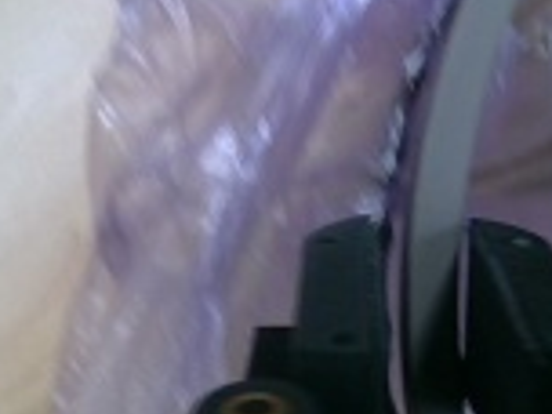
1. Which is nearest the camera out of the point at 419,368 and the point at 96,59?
The point at 419,368 is the nearer one.
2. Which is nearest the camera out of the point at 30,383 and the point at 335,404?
The point at 335,404 is the nearer one.
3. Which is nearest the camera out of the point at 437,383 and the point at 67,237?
The point at 437,383 is the nearer one.
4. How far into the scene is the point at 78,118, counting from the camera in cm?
Looks like 35.9 cm.
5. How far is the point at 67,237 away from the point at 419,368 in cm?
27.3 cm or so.
